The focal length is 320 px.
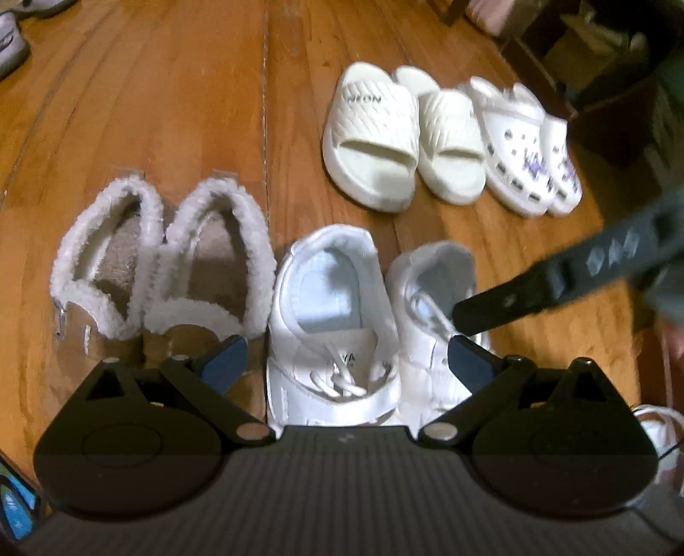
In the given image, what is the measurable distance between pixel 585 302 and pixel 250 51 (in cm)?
67.4

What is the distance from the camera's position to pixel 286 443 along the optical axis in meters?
0.06

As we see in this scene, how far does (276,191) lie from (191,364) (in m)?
0.25

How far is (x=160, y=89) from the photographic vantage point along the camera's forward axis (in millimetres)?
311

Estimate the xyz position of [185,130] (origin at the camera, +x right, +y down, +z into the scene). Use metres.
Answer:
(-0.181, -0.158, 0.303)

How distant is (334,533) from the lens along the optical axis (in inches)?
1.42

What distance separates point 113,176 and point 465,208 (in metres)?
0.43

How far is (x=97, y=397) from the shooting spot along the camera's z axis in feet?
0.21

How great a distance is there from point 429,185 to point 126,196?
326 mm

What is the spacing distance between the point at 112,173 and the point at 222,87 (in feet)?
0.59

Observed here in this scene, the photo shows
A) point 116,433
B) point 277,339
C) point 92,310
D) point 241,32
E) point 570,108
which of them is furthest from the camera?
point 570,108

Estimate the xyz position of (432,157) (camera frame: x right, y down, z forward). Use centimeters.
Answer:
(10.4, -13.5, 35.7)

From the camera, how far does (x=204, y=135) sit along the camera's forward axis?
0.31m

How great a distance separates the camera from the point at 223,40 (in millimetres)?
376

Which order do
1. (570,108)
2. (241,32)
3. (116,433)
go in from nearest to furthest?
(116,433) < (241,32) < (570,108)

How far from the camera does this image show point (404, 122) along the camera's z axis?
1.044 feet

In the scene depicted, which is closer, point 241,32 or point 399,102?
point 399,102

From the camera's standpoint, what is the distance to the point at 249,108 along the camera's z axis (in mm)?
341

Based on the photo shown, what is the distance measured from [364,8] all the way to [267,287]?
72.1 centimetres

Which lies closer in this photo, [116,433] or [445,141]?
[116,433]

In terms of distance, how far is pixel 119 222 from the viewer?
194 millimetres

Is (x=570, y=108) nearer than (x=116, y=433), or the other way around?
(x=116, y=433)

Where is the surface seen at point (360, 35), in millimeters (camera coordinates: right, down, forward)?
(29, -452, 492)
